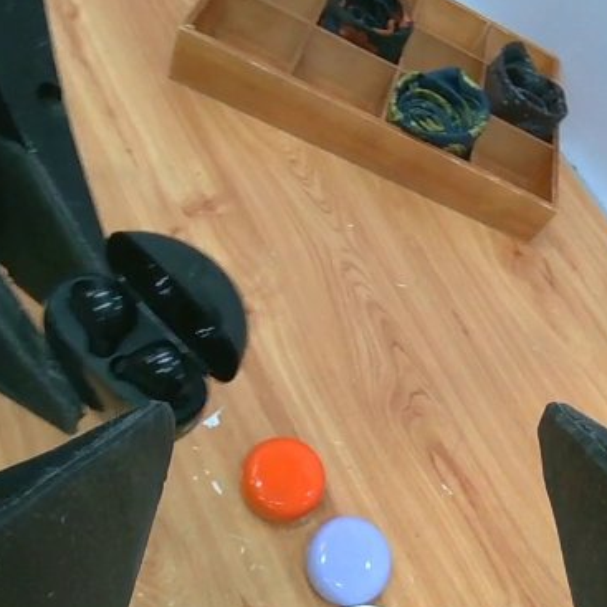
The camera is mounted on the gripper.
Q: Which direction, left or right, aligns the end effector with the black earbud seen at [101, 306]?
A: For the black earbud seen at [101, 306], it's left.
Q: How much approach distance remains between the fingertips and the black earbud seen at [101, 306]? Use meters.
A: About 0.023 meters, forward only.
